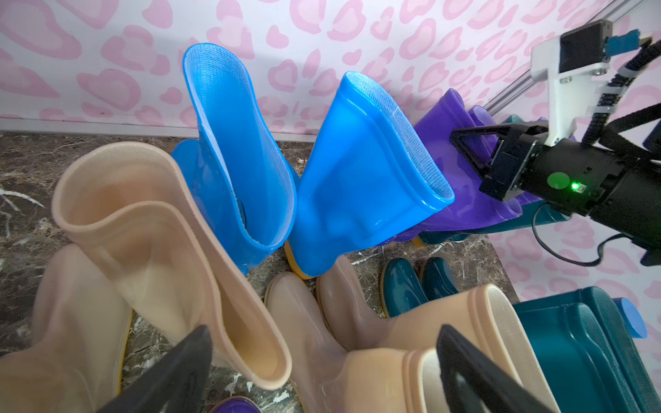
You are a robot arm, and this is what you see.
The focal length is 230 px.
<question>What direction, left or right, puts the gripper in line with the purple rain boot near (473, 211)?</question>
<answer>right</answer>
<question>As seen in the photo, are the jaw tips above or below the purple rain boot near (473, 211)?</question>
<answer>below</answer>
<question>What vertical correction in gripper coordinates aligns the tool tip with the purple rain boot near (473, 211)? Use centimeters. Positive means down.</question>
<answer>4.9</answer>
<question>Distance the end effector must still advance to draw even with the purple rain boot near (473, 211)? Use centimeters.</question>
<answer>19.5</answer>
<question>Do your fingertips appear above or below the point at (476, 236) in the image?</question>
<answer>below</answer>
